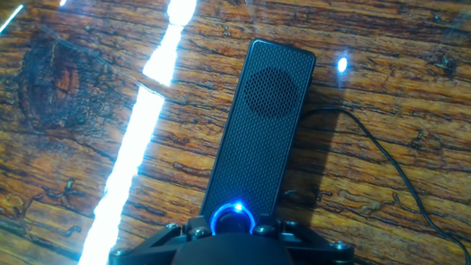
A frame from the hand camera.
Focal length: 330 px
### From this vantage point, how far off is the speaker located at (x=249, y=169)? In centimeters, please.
I'd say 27.1 cm.

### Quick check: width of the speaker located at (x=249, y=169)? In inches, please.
My estimate is 2.2 in.

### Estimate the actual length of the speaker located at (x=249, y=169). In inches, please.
Around 5.6 in long.

